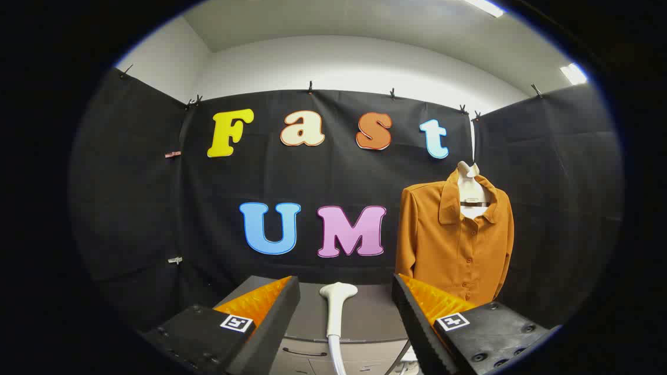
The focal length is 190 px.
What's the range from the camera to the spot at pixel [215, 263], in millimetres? 924 mm
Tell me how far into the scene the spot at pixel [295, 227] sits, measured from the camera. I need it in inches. 38.5 in
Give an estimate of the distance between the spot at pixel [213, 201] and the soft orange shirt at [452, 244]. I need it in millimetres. 1138 mm
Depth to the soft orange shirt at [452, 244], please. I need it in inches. 17.0 in
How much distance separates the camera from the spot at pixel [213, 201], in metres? 0.945 m
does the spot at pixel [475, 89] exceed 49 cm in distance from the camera Yes
